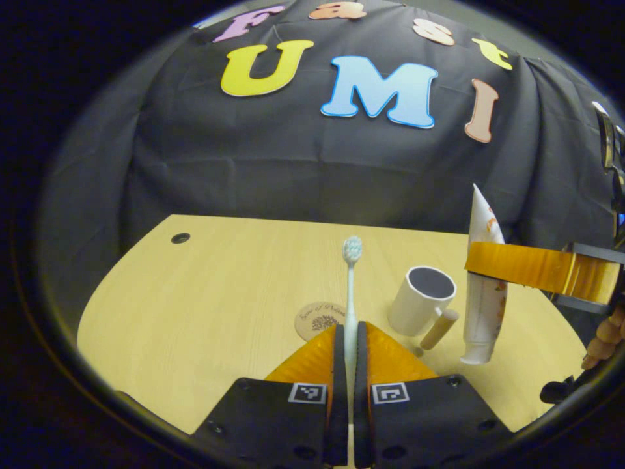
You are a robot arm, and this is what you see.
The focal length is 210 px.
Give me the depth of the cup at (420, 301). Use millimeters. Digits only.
235
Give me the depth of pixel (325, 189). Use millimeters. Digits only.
746
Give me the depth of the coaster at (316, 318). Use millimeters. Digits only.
304
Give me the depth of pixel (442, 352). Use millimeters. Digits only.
228
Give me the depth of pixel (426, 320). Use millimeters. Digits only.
244
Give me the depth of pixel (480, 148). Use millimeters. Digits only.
543
